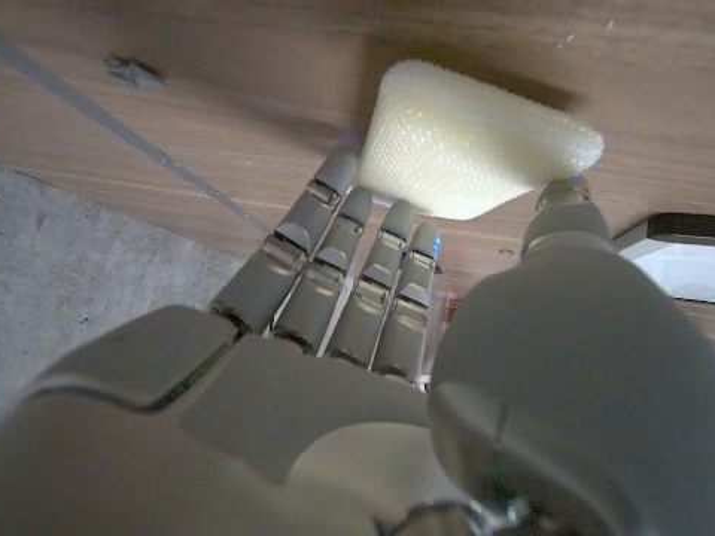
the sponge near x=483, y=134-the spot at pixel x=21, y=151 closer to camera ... The sponge near x=483, y=134.
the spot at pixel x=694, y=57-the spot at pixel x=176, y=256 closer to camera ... The spot at pixel x=694, y=57.
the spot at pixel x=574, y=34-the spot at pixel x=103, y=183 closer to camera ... The spot at pixel x=574, y=34.
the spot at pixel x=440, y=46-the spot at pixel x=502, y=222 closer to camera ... The spot at pixel x=440, y=46.
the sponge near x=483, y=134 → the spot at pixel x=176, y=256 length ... 0.62 meters.
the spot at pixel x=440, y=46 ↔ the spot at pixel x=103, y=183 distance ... 0.36 meters.
